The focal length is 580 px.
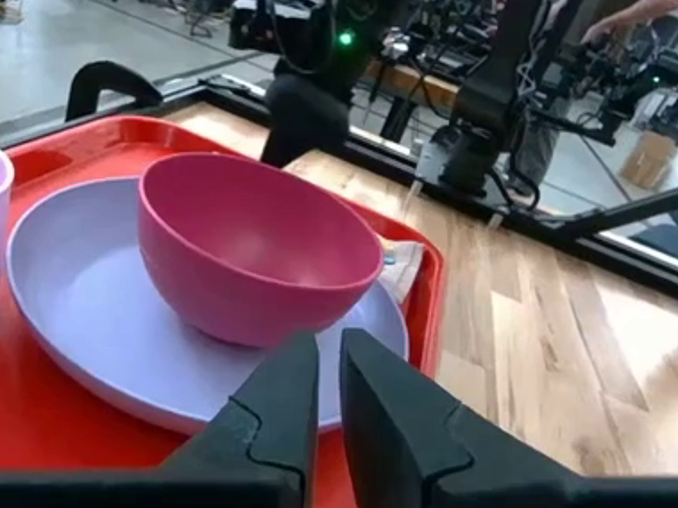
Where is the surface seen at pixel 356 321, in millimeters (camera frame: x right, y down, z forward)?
(11, 48, 416)

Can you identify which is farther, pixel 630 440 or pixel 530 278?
pixel 530 278

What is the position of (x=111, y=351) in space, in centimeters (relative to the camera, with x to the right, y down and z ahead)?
(-12.9, 5.5, 31.7)

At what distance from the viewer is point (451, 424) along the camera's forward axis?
0.230 ft

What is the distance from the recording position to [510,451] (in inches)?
2.55

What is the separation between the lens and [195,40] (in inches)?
180.40

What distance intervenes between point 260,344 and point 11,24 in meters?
4.096

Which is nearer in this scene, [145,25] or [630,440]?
[630,440]

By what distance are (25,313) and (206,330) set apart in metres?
0.094

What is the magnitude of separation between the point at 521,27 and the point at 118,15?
15.286ft

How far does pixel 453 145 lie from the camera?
0.803 m

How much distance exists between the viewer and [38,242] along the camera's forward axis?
0.341 m

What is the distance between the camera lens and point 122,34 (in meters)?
4.094

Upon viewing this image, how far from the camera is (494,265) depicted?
2.118 ft

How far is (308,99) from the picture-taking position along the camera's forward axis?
403 mm

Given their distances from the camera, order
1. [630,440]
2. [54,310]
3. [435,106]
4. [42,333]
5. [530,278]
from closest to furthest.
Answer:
[42,333] → [54,310] → [630,440] → [530,278] → [435,106]

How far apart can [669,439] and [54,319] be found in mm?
459

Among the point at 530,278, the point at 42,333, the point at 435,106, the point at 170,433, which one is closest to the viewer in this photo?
the point at 42,333

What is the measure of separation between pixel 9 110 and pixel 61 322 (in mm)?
2638

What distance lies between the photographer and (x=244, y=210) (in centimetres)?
40.3

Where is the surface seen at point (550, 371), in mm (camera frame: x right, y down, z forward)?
(172, 97, 495)

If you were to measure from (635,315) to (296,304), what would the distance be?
50.4cm

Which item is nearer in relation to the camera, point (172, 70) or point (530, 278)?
point (530, 278)
